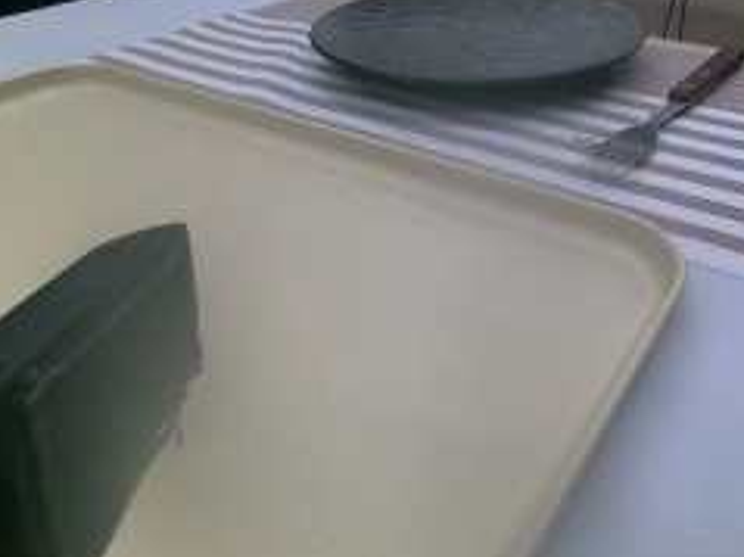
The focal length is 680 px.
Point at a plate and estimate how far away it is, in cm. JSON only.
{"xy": [480, 29], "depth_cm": 46.3}
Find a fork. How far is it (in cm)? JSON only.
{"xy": [658, 116], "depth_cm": 34.6}
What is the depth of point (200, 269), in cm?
23.7
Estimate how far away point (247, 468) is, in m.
0.165
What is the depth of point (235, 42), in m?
0.477
